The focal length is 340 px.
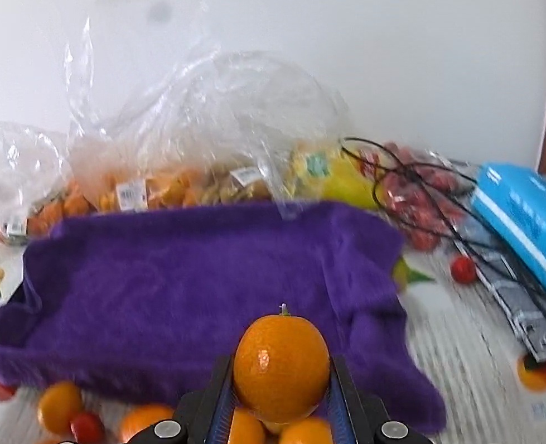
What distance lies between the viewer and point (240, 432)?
6.30 inches

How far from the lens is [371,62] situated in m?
0.438

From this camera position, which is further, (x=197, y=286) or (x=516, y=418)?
(x=197, y=286)

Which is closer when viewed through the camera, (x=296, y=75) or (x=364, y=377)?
(x=364, y=377)

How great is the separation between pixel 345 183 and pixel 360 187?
18 mm

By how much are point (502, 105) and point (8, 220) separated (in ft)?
2.493

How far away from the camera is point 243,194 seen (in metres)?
0.400

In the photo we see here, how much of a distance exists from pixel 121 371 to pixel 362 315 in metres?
0.162

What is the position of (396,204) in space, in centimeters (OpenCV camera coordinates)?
(13.1, -2.1, 35.0)

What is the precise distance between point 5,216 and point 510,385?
1.974ft

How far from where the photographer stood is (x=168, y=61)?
0.344m

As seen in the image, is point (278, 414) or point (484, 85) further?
point (484, 85)

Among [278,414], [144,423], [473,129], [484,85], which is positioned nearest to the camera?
[278,414]

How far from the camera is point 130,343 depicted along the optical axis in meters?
0.246

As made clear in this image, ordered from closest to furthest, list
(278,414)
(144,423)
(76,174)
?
(278,414)
(144,423)
(76,174)

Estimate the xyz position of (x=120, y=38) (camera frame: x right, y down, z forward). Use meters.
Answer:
(-0.164, -0.207, 0.311)

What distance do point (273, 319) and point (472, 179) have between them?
1.281 feet

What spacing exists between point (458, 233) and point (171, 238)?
298 millimetres

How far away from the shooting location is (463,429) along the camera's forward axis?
162mm

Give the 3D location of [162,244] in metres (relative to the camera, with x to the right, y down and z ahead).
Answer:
(-0.121, 0.022, 0.364)

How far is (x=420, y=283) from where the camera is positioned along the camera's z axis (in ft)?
0.919

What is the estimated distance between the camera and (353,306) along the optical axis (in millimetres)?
220

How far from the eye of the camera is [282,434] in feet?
0.528
